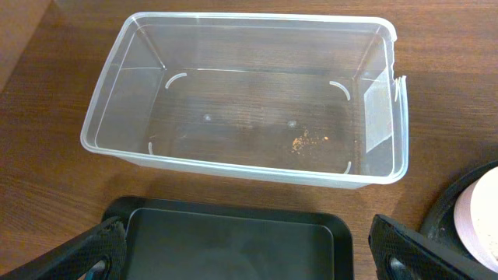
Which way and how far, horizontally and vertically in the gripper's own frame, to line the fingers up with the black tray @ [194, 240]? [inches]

The in-plane displacement from the gripper axis to the black tray @ [194, 240] amounts to 2.6 inches to the left and 6.5 inches down.

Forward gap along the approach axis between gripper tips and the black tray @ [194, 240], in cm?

The gripper's remaining advance to be level with the black tray @ [194, 240] is 14.5 centimeters.

